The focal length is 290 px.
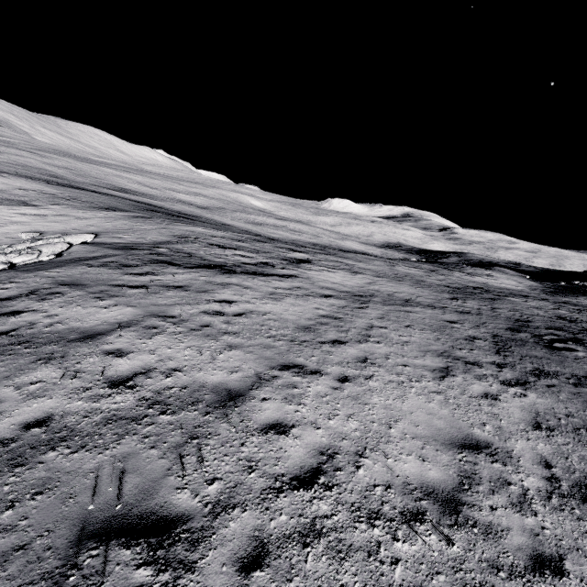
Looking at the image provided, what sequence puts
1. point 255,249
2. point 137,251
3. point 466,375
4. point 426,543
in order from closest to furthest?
point 426,543 → point 466,375 → point 137,251 → point 255,249

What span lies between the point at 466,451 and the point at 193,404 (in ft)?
17.3

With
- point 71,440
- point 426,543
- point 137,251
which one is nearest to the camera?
point 426,543

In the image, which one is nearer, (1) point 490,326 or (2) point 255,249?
(1) point 490,326

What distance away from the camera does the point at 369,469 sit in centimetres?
485

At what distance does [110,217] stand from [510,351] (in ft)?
85.9

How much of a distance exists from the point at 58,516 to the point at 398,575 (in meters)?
4.17

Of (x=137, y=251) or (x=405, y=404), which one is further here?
(x=137, y=251)

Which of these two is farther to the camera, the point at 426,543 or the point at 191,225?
the point at 191,225

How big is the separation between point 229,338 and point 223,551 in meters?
4.91

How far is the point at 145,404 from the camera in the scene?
550 centimetres

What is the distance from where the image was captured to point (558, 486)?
5.23 metres

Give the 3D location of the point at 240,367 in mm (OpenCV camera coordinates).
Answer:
(-1229, 1721, 6840)

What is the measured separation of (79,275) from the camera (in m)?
10.9

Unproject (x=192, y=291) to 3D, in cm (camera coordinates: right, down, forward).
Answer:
(-371, -8, 1073)

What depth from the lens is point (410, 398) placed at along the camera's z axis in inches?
270

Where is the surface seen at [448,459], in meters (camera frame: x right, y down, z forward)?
(2.81, 3.03, 5.34)

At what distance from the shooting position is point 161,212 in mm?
34594

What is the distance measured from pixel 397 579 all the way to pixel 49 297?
10879mm

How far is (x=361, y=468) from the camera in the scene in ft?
15.9

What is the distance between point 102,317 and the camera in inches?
322

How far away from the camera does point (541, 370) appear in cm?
959

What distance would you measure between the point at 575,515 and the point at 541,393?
415cm
